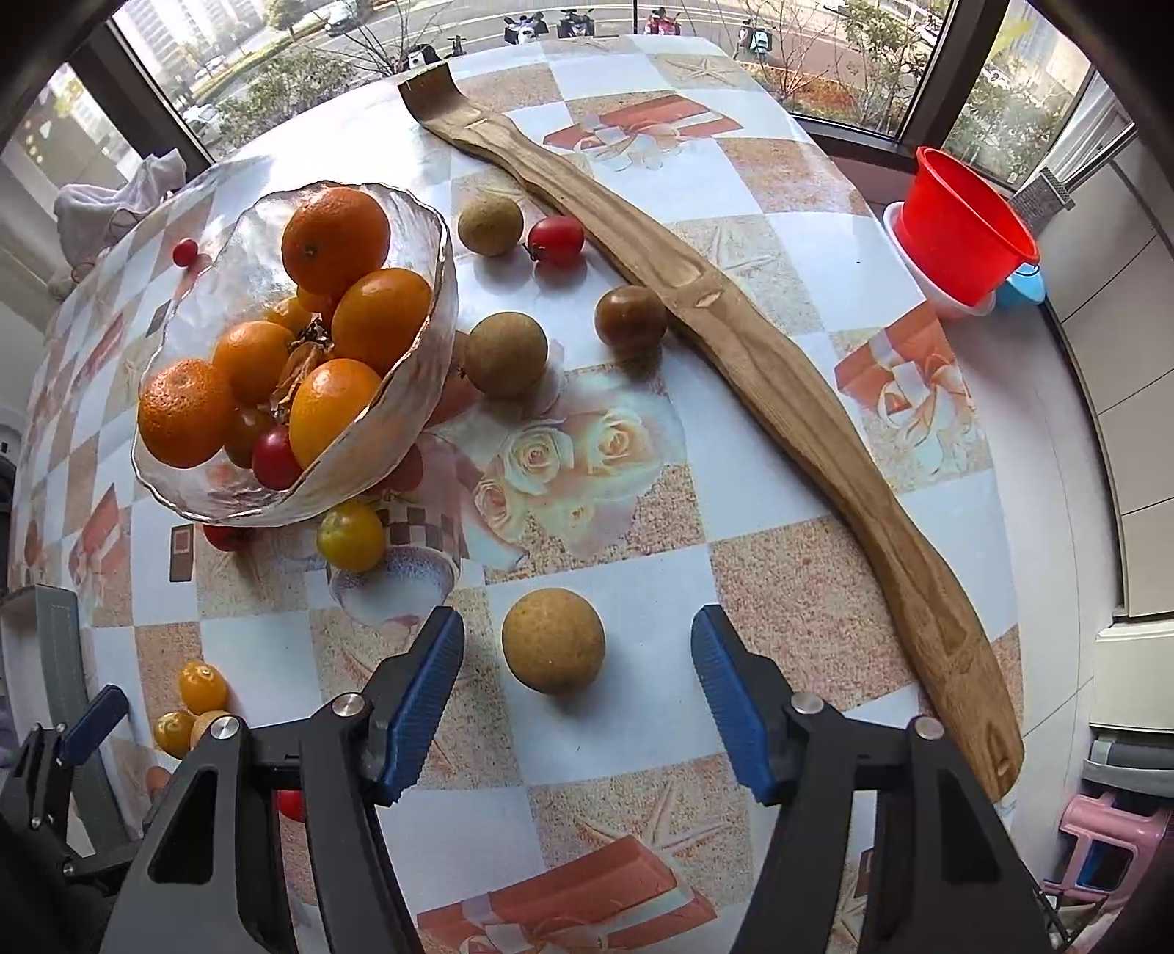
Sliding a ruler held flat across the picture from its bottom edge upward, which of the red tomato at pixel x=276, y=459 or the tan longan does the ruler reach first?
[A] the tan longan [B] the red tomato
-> A
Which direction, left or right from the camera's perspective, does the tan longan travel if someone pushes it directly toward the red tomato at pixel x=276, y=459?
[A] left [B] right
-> A
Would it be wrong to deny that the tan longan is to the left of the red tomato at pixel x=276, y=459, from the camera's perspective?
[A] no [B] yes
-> A
